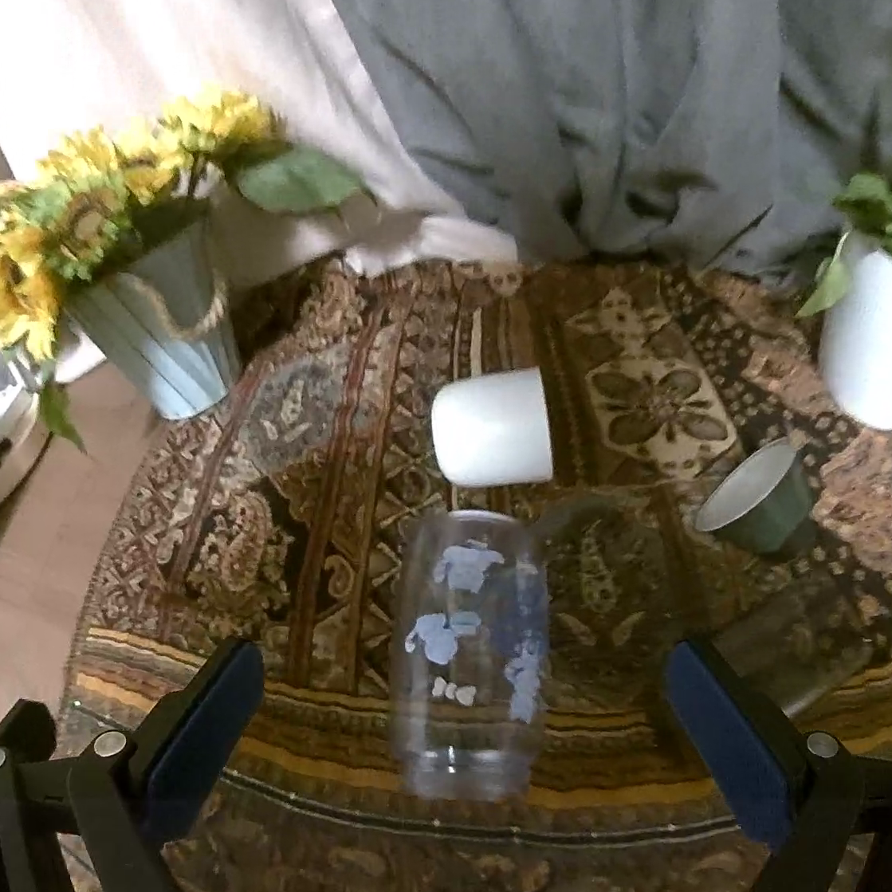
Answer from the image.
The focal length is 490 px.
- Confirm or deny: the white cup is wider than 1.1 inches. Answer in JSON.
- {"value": true}
